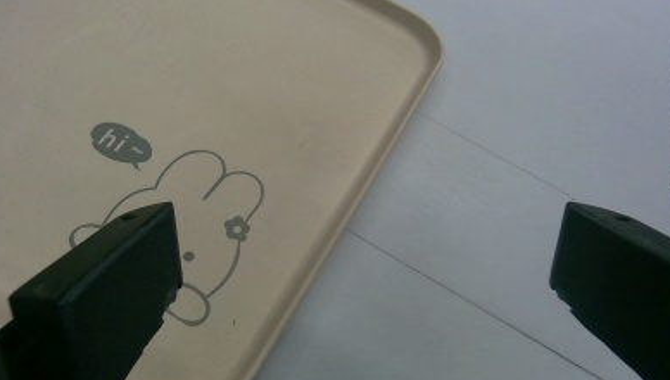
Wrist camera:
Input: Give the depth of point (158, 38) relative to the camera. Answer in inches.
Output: About 8.5 in
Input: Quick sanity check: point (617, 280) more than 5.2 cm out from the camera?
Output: Yes
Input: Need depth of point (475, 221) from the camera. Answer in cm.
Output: About 19.9 cm
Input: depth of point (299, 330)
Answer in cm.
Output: About 16.1 cm
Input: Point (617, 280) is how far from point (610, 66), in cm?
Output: About 26.0 cm
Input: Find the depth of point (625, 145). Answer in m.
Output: About 0.239 m
